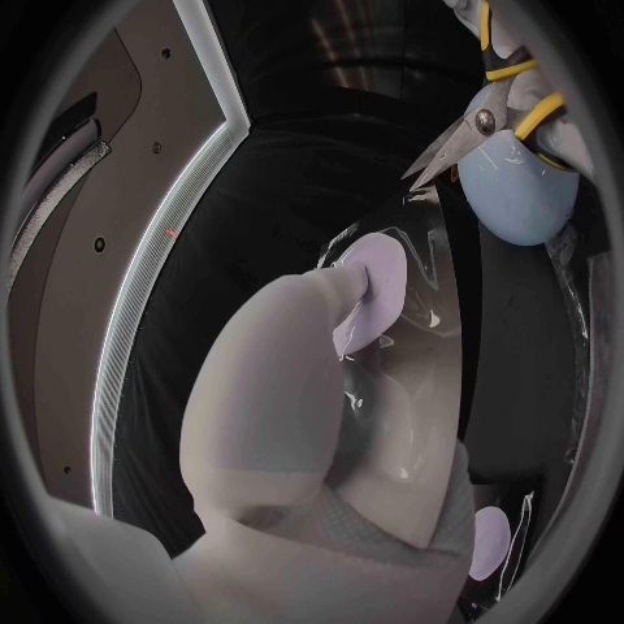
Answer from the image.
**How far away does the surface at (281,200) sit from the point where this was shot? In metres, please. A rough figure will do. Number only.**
0.90

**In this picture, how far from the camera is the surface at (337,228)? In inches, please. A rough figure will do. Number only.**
30

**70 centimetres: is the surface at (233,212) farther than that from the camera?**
Yes.

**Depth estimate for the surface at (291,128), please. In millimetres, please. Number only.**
1105

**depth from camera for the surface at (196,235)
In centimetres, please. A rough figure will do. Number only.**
100

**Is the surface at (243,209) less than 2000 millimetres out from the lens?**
Yes.

